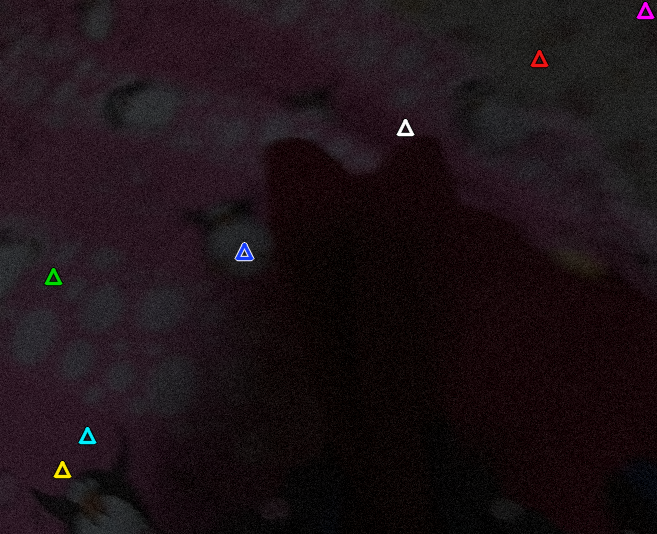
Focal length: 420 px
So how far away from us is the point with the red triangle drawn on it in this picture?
9.5 inches
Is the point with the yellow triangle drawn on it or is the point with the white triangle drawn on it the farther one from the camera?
the point with the white triangle drawn on it
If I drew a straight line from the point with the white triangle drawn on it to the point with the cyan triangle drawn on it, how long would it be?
9.3 inches
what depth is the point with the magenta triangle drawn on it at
8.5 inches
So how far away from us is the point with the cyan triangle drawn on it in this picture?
4.8 inches
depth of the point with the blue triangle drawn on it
7.6 inches
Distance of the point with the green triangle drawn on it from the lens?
5.9 inches
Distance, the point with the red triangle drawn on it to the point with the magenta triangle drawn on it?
4.9 inches
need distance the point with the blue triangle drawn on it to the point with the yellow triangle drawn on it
4.8 inches
